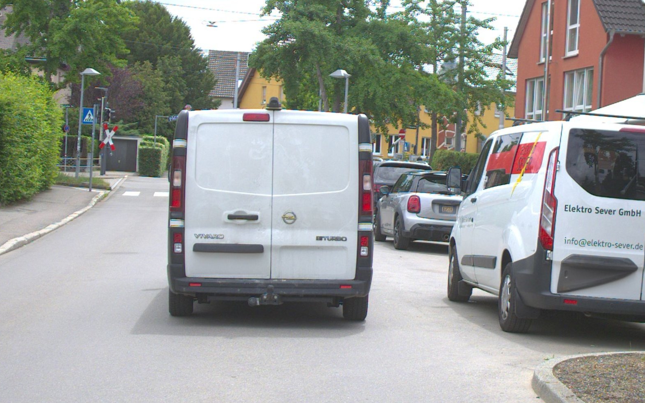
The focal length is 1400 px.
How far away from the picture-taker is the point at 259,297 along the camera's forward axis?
39.0 feet

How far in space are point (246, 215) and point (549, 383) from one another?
3.84m

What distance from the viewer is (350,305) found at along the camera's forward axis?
12.6 metres

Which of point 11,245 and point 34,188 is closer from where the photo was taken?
point 11,245

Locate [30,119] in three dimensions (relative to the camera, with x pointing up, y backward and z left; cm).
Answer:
(199, -3429, 713)

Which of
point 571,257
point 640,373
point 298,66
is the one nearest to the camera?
point 640,373

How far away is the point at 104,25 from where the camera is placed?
5063cm

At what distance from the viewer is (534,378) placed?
982cm

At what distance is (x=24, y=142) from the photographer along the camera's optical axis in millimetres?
34154

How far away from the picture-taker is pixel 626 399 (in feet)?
28.1

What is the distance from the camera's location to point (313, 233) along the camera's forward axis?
12008mm

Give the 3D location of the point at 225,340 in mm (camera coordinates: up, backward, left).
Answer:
(-1126, -11456, 791)

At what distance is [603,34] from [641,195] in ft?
109

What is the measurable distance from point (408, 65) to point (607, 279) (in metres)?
41.7

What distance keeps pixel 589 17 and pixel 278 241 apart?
3609cm

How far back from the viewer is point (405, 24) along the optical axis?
53.2 meters

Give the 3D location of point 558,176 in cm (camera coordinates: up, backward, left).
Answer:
(22, -1214, -205)

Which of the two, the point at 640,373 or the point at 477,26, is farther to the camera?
the point at 477,26

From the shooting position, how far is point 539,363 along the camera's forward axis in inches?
423

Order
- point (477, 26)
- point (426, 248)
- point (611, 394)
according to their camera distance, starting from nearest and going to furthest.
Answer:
point (611, 394) < point (426, 248) < point (477, 26)

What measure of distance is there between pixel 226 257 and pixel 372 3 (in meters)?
43.8

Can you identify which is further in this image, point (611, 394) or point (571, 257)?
point (571, 257)

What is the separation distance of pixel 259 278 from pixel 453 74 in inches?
2054
